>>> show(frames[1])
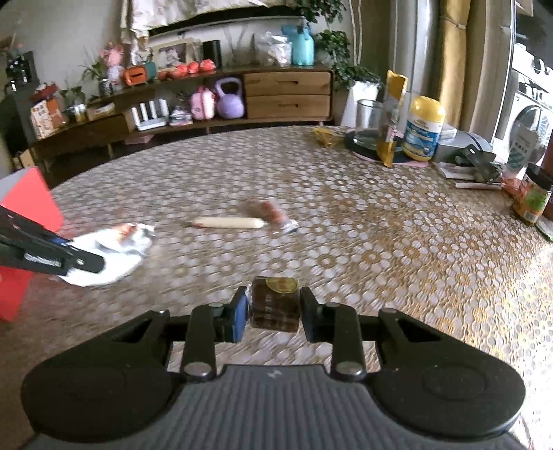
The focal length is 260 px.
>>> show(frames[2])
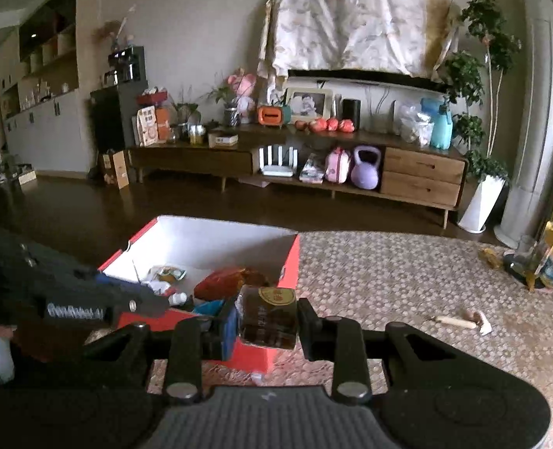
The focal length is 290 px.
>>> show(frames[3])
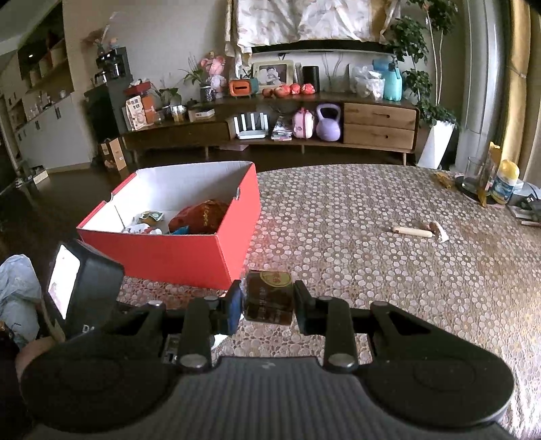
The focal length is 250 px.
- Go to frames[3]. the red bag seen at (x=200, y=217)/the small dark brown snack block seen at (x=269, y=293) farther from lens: red bag
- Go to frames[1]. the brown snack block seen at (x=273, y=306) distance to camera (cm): 12.4
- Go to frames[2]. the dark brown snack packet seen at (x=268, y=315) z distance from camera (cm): 12.4
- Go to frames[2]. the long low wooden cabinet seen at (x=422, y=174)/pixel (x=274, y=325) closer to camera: pixel (x=274, y=325)
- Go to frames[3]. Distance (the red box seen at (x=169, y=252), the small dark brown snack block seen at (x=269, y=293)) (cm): 24.1
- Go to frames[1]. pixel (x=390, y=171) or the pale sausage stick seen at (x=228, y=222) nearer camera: pale sausage stick seen at (x=228, y=222)
